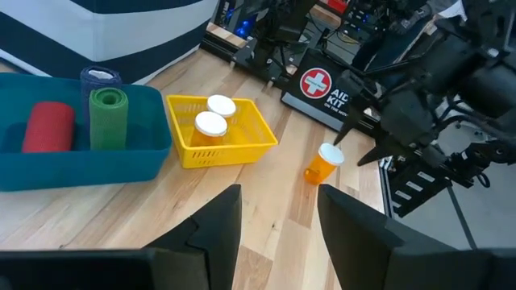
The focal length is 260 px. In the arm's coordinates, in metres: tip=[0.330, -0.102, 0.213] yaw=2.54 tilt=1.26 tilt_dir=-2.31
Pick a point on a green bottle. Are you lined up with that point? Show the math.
Green bottle: pixel (108, 118)
Where the gripper would land if lowered vertically: below the picture
Gap right in the picture ~ -0.130 m
Gap up in the picture ~ 0.158 m
Picture right, in the arm's axes = (cos(yaw), sin(yaw)) = (cos(2.54), sin(2.54)) = (-0.824, 0.566)
Picture up, in the arm's axes = (-sin(yaw), cos(yaw)) = (-0.566, -0.824)
Move = gap right * picture right + gap up * picture up = -0.130 * (-0.824, 0.566) + 0.158 * (-0.566, -0.824) = (0.018, -0.204) m
Target = tip + move = (0.330, -0.102) + (0.018, -0.204) = (0.348, -0.306) m
Length of the move = sqrt(0.018**2 + (-0.204)**2) = 0.205 m
Lined up (within 0.02 m)? 0.205 >= 0.02, so no
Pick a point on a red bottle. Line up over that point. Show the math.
Red bottle: pixel (48, 127)
Where the gripper would land if lowered vertically: below the picture
Gap right in the picture ~ -0.200 m
Gap up in the picture ~ 0.173 m
Picture right, in the arm's axes = (cos(yaw), sin(yaw)) = (cos(2.54), sin(2.54)) = (-0.824, 0.566)
Picture up, in the arm's axes = (-sin(yaw), cos(yaw)) = (-0.566, -0.824)
Move = gap right * picture right + gap up * picture up = -0.200 * (-0.824, 0.566) + 0.173 * (-0.566, -0.824) = (0.067, -0.256) m
Target = tip + move = (0.330, -0.102) + (0.067, -0.256) = (0.397, -0.358) m
Length of the move = sqrt(0.067**2 + (-0.256)**2) = 0.265 m
Lined up before the move (within 0.02 m)? 0.265 >= 0.02, so no
